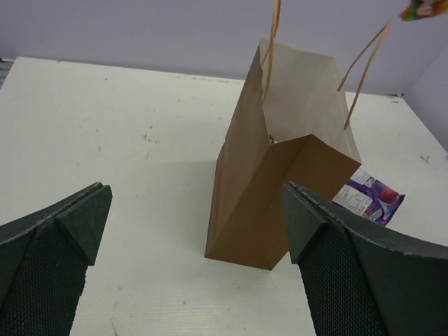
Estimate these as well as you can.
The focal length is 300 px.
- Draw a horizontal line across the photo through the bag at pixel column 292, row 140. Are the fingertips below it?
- yes
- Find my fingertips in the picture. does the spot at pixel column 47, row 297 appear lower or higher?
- lower
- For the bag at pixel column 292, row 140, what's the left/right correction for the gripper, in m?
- right: 0.091 m
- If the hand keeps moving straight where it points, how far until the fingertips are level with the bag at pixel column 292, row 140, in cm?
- 12.1 cm
